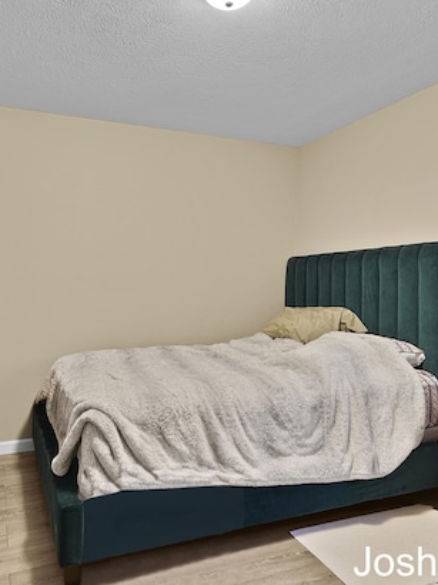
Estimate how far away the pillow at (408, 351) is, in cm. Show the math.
Edge pixels: (390, 338), (419, 368)
Physical size ≈ 24.5 cm
Size in pixels = √((419 − 390)² + (368 − 338)²) = 42 px
Focal length ≈ 470 px
Depth = focal length × physical size ÷ size in pixels = 470 × 24.5 ÷ 42 = 274.2 cm
